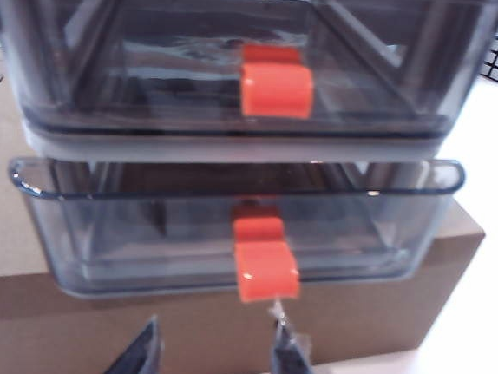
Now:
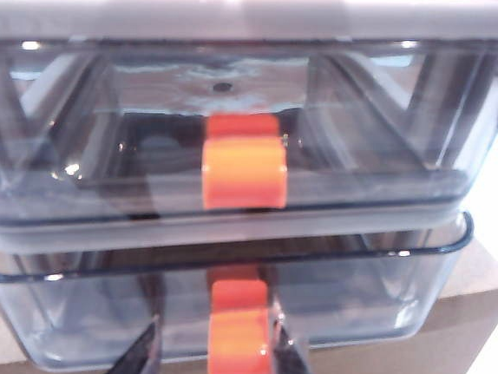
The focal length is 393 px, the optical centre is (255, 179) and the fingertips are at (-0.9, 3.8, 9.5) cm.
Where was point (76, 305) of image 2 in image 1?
[104, 229]
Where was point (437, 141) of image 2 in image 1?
[426, 88]
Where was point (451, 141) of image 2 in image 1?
[436, 90]
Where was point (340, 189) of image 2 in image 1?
[345, 119]
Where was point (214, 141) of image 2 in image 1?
[250, 63]
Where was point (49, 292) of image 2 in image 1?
[78, 214]
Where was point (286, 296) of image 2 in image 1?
[294, 230]
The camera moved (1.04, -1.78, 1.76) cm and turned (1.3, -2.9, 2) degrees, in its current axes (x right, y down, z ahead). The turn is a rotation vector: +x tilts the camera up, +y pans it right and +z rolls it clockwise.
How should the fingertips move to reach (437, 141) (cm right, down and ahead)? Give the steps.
Match in image 1: (426, 88)
Lens distortion: small
With the camera's turn undone = (426, 88) rotated by (-1.3, 2.9, -2) degrees = (446, 89)
Parallax in y = 89 - 141 = -52 px
Pixels from centre = 89 - 179 = -90 px
Depth = (focal length * move down - pixels from centre * move ahead) / parallax = (393 * (-1.78) - (-90) * 1.76) / (-52) = (-699.54 - (-158.4)) / (-52) = -541.14 / (-52) = 10.4 cm
Right of the camera = (x - centre x) * depth / focal length = (437 - 255) * 10.4 / 393 = 4.8 cm
Down from the camera = (y - centre y) * depth / focal length = (141 - 179) * 10.4 / 393 = -1.0 cm
Offset = (right, down, depth) - fingertips = (4.8, -1.0, 10.4) - (-0.9, 3.8, 9.5) = (5.7, -4.8, 0.9) cm
Would closing now pinch that exact spot? no
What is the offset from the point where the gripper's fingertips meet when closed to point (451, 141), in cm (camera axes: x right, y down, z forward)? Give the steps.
Match in image 1: (436, 90)
Lens distortion: small
With the camera's turn undone = (436, 90) rotated by (-1.3, 2.9, -2) degrees = (457, 91)
Parallax in y = 91 - 141 = -50 px
Pixels from centre = 91 - 179 = -88 px
Depth = (focal length * move down - pixels from centre * move ahead) / parallax = (393 * (-1.78) - (-88) * 1.76) / (-50) = (-699.54 - (-154.88)) / (-50) = -544.66 / (-50) = 10.9 cm
Right of the camera = (x - centre x) * depth / focal length = (451 - 255) * 10.9 / 393 = 5.4 cm
Down from the camera = (y - centre y) * depth / focal length = (141 - 179) * 10.9 / 393 = -1.1 cm
Offset = (right, down, depth) - fingertips = (5.4, -1.1, 10.9) - (-0.9, 3.8, 9.5) = (6.3, -4.9, 1.4) cm
Would closing now pinch that exact spot? no
